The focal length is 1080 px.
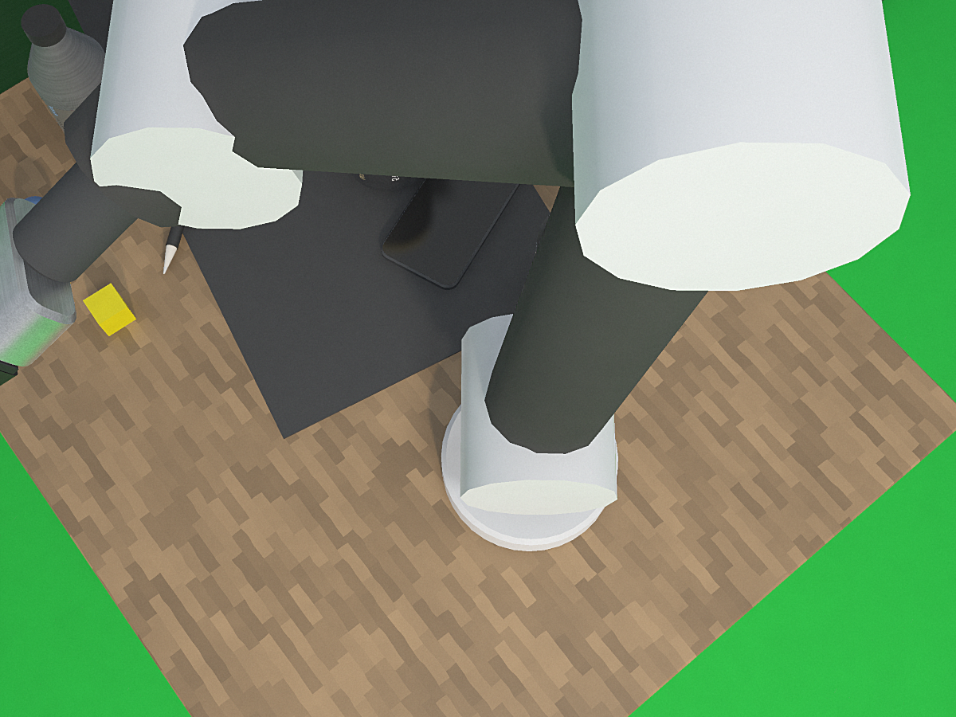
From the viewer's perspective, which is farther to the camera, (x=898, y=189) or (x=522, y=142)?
(x=522, y=142)

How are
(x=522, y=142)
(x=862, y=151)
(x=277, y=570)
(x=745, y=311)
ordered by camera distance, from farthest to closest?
(x=745, y=311)
(x=277, y=570)
(x=522, y=142)
(x=862, y=151)

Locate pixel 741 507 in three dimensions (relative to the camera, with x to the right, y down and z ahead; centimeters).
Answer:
(21.8, 12.4, 89.7)

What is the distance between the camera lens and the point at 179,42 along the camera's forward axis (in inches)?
21.32

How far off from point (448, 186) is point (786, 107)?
2.236ft

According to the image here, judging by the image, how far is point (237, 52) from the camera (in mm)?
511

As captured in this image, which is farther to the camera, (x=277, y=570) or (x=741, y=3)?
(x=277, y=570)

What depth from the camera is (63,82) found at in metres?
0.86

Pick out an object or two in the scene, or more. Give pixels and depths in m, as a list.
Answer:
- block (109, 309): 0.924 m

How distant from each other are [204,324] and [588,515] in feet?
1.22

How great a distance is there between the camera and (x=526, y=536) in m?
0.85

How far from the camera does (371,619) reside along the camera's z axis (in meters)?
0.86

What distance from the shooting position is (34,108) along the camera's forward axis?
102.4 cm

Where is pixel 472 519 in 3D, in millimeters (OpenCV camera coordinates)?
(-4, 127, 858)

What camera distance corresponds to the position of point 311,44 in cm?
47.5

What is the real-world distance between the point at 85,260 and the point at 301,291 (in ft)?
1.10

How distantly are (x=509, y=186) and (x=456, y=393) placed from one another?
0.20 metres

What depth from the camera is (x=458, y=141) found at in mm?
433
